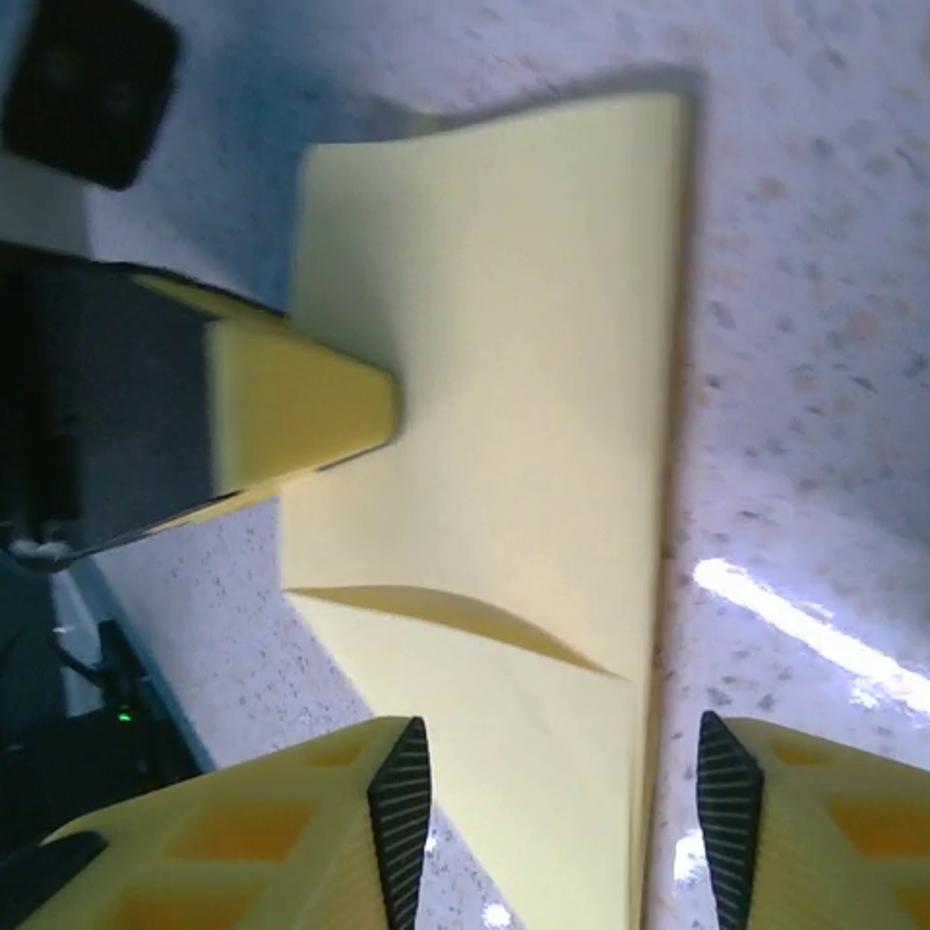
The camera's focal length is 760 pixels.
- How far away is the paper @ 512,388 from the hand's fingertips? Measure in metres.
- approx. 0.077 m
